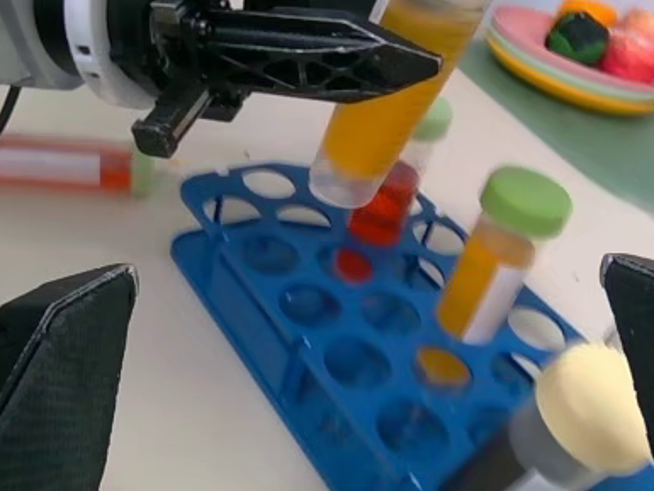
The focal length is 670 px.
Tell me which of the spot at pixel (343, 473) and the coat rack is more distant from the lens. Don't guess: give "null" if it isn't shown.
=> null
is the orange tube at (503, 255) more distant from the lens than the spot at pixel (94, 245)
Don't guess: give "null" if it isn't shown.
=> no
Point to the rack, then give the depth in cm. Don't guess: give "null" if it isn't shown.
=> (328, 401), 27.3 centimeters
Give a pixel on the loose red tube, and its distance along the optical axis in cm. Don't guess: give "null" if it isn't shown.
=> (45, 160), 35.6 centimeters
